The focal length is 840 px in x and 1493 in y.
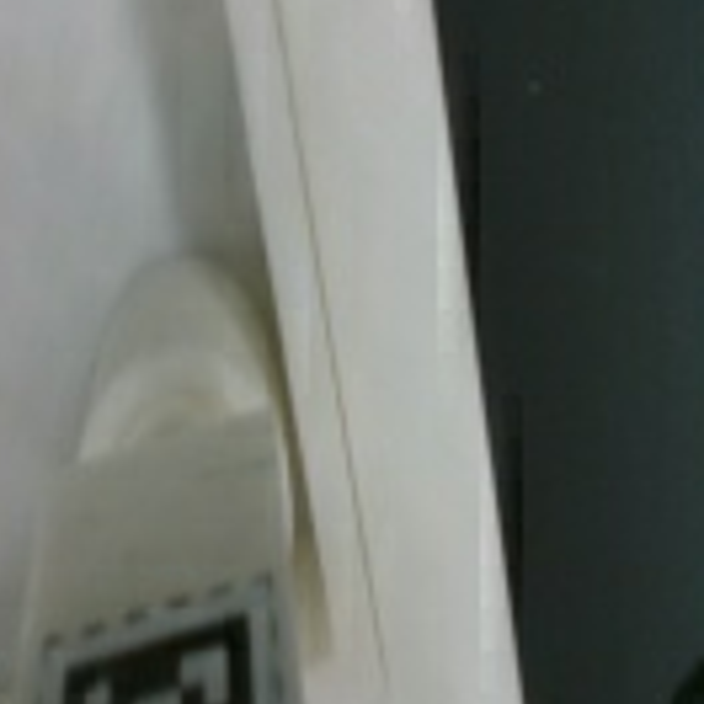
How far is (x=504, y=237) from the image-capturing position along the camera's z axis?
0.154 m

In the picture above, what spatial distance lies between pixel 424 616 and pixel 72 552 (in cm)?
5.7

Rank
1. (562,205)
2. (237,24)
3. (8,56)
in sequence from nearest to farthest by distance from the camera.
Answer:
(237,24)
(8,56)
(562,205)

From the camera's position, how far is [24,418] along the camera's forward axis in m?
0.144

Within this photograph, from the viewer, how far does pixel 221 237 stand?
0.143m

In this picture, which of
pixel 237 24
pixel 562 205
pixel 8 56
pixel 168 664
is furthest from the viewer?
pixel 562 205

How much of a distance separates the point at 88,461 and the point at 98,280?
0.038 metres

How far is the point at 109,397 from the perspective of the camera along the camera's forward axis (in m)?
0.119

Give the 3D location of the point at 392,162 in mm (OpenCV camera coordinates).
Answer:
(6, -15, 119)

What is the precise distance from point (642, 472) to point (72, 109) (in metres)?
0.112

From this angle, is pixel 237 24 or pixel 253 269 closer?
pixel 237 24

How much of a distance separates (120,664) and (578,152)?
0.102 meters

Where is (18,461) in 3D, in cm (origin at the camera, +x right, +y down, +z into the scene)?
(-5.9, 1.1, 14.5)

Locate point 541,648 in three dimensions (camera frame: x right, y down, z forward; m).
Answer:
(0.037, 0.033, 0.171)

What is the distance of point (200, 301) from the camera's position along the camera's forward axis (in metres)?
0.131

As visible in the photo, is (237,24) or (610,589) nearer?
(237,24)

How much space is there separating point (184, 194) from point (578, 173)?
2.76 inches

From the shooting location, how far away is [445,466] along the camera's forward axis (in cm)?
12.9

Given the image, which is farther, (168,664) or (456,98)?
(456,98)

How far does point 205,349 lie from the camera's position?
0.122m

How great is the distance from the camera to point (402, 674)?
0.441ft

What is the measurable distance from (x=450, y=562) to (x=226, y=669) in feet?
0.168

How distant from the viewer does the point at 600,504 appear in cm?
16.8
